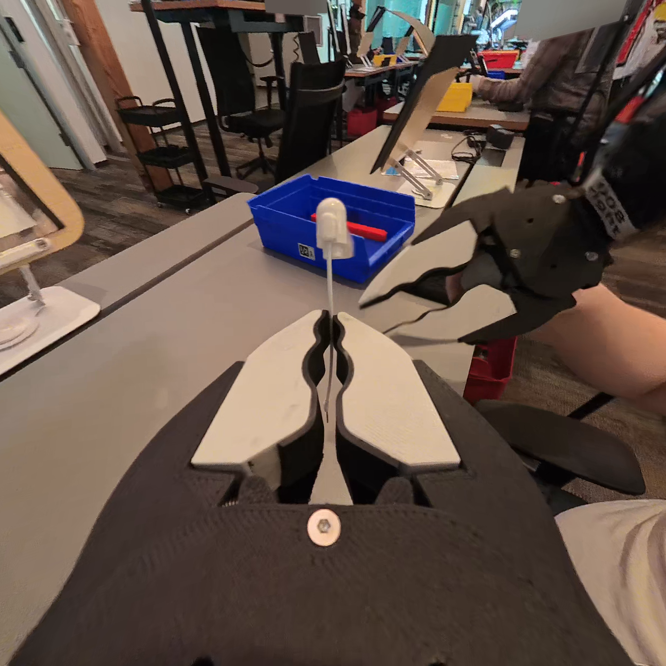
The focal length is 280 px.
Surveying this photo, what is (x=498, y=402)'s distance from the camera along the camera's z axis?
48.3cm

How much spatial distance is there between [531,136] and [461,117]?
0.436 metres

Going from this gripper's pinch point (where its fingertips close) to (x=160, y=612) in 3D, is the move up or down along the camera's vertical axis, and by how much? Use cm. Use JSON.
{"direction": "down", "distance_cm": 4.9}

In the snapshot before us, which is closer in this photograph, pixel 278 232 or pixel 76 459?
pixel 76 459

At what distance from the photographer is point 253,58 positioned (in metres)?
4.889

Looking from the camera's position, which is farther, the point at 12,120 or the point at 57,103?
the point at 12,120

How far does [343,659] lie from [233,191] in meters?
1.314

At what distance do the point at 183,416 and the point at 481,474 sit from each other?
0.244 feet

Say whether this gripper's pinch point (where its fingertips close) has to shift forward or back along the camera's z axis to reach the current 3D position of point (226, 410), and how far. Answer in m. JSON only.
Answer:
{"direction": "back", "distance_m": 0.068}

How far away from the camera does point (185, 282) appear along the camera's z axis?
1.813 feet

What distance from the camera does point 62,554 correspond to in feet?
0.851

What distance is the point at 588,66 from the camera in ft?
3.905

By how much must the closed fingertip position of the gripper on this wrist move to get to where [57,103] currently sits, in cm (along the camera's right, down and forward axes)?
(-281.4, -233.2, 270.7)

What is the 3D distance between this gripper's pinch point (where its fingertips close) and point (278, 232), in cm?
49.1

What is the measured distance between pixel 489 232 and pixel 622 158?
2.80 inches

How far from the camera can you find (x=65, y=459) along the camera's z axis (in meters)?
0.319

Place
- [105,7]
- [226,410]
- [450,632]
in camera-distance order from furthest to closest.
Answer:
[105,7], [226,410], [450,632]

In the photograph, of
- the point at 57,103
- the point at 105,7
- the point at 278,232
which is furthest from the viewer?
the point at 105,7

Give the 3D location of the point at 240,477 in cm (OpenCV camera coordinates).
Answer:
(-2.0, 3.2, 6.2)

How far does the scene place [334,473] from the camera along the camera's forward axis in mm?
308

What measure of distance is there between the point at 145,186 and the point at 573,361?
349.1 cm

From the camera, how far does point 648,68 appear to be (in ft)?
4.073

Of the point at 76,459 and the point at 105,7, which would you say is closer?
the point at 76,459

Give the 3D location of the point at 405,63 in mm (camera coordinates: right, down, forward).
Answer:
(1065, -3970, 4113)

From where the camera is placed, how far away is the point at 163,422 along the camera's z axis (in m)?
0.349

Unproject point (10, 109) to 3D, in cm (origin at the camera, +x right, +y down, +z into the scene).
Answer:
(-340.9, -236.7, 295.4)

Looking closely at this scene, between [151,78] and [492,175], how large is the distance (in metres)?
5.245
